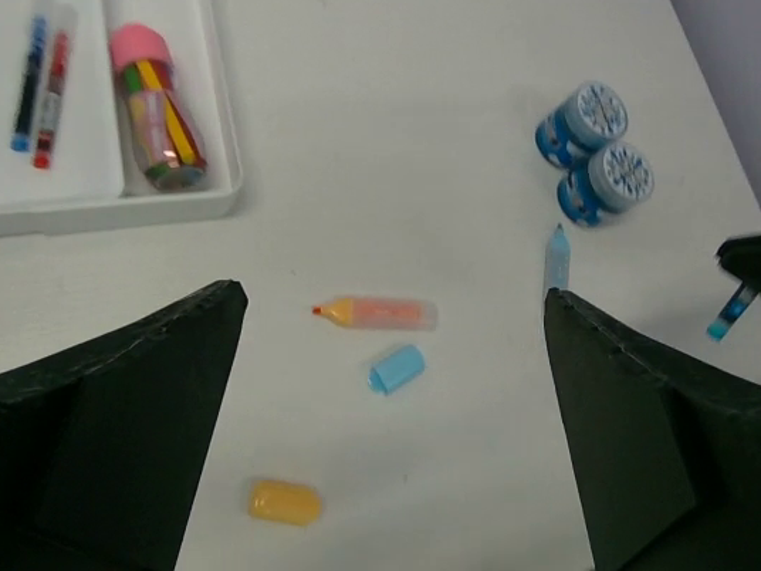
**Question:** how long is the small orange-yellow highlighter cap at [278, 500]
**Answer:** 4.7 centimetres.

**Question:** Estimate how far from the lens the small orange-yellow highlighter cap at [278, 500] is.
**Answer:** 36.6 centimetres.

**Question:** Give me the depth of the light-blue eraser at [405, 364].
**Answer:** 43.1 centimetres.

